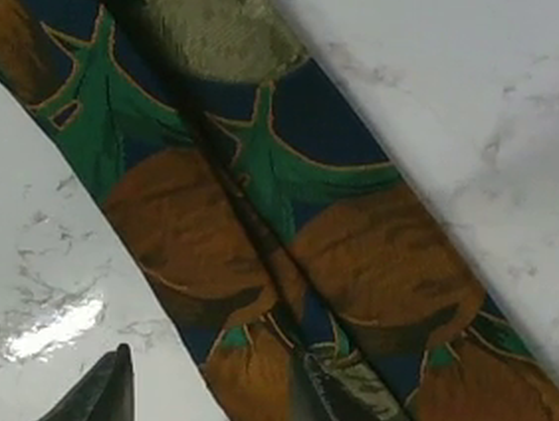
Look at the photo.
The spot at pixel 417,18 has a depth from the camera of 15.9 centimetres.
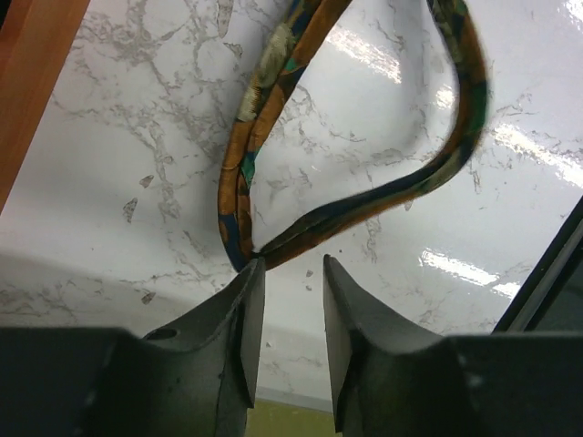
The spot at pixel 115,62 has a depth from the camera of 19.0 centimetres.
